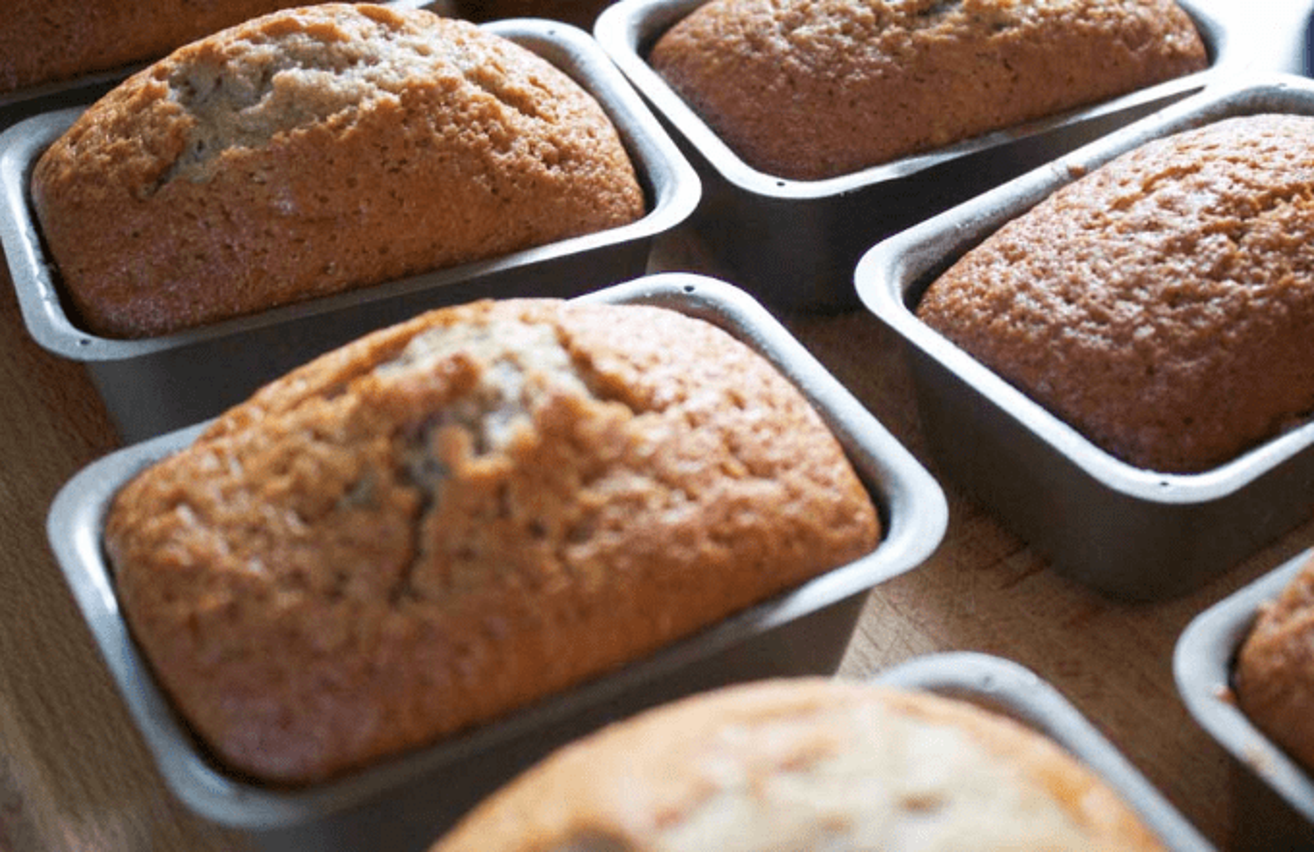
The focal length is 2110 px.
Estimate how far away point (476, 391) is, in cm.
36.0
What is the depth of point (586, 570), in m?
0.35
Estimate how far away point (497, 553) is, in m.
0.35
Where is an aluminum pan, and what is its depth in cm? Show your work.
Location: (551, 721)
Opposite edges: (142, 729), (938, 505)
Apparent size = √((938 − 142)² + (729 − 505)²) = 827 px
Actual size ≈ 14.2 cm
Depth = focal length × actual size ÷ apparent size = 2110 × 14.2 ÷ 827 = 36.2 cm
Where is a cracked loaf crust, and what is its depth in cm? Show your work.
Location: (470, 526)
Opposite edges: (128, 619), (824, 427)
Apparent size = √((824 − 128)² + (619 − 427)²) = 722 px
Actual size ≈ 12.2 cm
Depth = focal length × actual size ÷ apparent size = 2110 × 12.2 ÷ 722 = 35.7 cm
